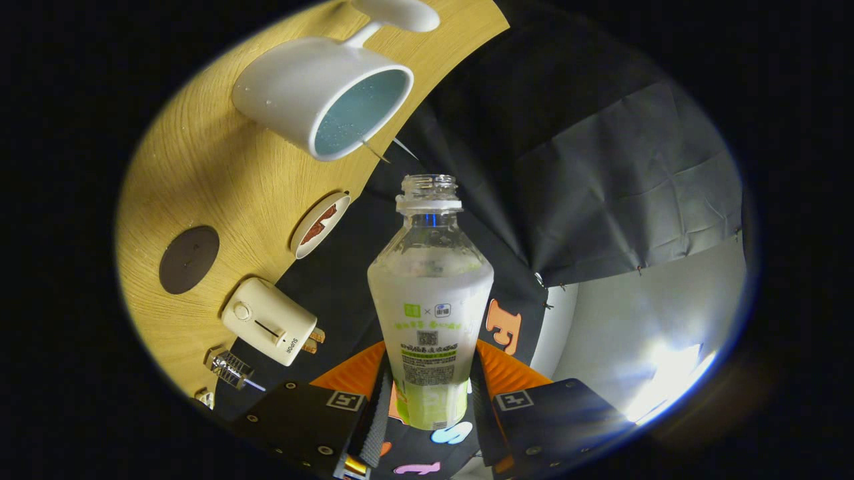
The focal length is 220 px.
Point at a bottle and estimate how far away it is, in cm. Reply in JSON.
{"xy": [428, 271], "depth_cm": 8.0}
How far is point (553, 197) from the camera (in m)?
0.80
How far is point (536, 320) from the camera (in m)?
1.22
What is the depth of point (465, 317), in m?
0.09
